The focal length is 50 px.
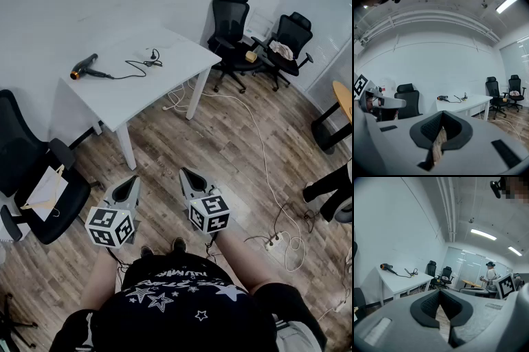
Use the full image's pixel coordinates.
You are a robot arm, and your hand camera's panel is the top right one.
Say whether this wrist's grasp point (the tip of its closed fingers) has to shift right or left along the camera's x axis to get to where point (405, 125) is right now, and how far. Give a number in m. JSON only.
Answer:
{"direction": "left", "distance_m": 0.043}

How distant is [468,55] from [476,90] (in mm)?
1029

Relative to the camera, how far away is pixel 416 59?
3.349 feet

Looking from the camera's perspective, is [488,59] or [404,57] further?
[488,59]

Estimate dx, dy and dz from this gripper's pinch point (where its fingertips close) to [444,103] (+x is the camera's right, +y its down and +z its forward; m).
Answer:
(0.048, 0.200, 0.651)

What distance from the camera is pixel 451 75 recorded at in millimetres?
1147

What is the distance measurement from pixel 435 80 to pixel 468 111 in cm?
117.4

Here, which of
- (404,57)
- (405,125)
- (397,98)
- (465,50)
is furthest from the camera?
(465,50)

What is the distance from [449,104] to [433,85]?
0.552 meters

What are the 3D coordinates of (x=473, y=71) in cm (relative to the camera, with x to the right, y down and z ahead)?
(88.1, -44.9, 124.2)

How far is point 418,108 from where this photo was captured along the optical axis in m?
1.056

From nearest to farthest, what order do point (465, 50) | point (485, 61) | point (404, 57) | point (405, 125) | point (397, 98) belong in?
1. point (405, 125)
2. point (397, 98)
3. point (404, 57)
4. point (465, 50)
5. point (485, 61)

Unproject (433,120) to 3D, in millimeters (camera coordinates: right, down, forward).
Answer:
(-14, 57, 80)

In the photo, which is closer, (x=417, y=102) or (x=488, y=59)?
(x=417, y=102)

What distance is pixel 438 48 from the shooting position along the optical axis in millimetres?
1088

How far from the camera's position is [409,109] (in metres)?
0.846

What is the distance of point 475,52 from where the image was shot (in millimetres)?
1258

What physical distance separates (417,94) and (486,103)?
126.9cm

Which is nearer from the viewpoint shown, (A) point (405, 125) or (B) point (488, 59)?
(A) point (405, 125)

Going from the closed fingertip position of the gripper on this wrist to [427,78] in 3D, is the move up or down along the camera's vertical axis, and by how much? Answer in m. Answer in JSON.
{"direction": "up", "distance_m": 0.249}

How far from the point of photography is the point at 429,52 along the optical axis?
1.058 m

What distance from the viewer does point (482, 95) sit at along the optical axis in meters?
0.821

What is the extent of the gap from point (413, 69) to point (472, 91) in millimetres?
1538

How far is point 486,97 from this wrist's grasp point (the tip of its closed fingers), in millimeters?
991

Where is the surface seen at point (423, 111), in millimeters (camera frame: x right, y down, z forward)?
(-404, 545, 1071)

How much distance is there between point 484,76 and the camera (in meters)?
1.314

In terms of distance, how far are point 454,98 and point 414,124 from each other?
969mm
